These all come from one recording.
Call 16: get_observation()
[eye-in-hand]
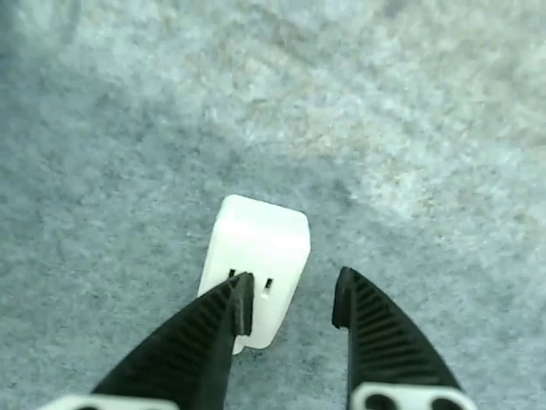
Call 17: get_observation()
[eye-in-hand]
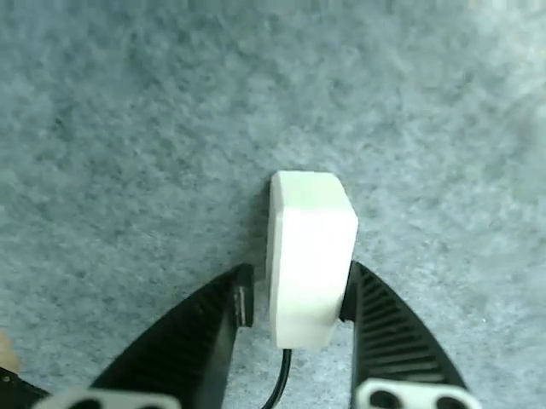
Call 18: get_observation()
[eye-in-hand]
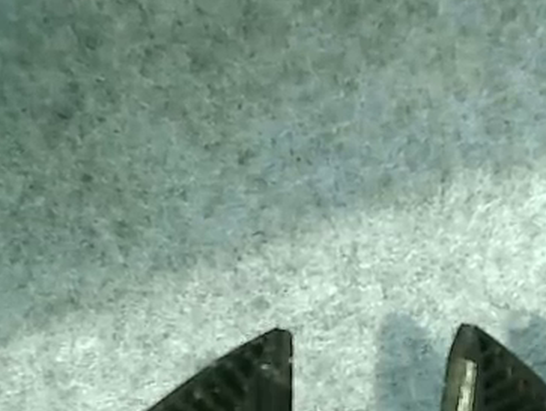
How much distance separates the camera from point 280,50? Estimated at 0.156 m.
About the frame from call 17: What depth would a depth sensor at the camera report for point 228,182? It's about 0.122 m away.
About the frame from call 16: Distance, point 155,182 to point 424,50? About 0.088 m, straight-line.
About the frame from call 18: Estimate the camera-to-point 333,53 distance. The camera is 0.155 m from point 333,53.
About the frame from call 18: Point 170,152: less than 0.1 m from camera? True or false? false
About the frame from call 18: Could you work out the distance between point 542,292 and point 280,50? That's roughly 0.086 m.
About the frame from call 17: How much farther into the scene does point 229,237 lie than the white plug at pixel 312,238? Something like 0.036 m.
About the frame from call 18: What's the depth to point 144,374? Roughly 0.180 m.
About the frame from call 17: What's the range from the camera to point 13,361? 0.172 m from the camera.
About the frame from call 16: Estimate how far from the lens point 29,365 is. 0.164 m.
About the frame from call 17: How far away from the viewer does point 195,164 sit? Looks like 0.119 m.
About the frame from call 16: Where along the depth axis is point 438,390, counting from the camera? The camera is 0.076 m from point 438,390.
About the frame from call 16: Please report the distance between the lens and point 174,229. The depth is 0.132 m.
